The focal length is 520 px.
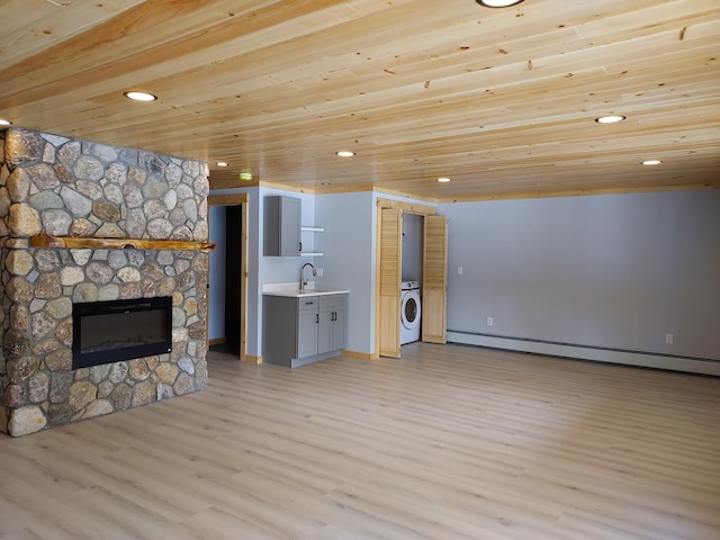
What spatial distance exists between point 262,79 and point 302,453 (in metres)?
2.39

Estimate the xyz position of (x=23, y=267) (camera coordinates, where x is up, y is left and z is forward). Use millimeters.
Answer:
(20, 2418, 3744)

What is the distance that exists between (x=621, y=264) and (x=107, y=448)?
5.89 m

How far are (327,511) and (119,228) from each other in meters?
2.91

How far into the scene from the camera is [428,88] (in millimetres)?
2590

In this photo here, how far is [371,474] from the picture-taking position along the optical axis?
321 centimetres

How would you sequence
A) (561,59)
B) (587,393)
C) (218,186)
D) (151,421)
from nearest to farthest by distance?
(561,59)
(151,421)
(587,393)
(218,186)

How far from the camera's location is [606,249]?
656 cm

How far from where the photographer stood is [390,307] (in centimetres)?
674

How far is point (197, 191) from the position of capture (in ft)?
16.3

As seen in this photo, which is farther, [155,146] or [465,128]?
[155,146]

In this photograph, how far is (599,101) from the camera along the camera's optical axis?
2.79 metres

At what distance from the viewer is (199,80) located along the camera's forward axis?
2518 mm

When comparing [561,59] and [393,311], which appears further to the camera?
[393,311]

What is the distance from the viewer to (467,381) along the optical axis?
5.57m

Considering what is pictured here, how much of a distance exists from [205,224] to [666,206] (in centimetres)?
525

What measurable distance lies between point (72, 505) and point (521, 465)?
2641 mm

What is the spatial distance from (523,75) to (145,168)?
11.1 feet

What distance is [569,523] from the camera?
2648 millimetres

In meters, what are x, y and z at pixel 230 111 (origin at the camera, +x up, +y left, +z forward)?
(0.94, 0.77, 3.09)

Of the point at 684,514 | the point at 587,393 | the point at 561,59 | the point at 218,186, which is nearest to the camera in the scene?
the point at 561,59

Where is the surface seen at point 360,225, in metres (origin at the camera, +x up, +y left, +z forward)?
(0.57, -0.01, 6.67)
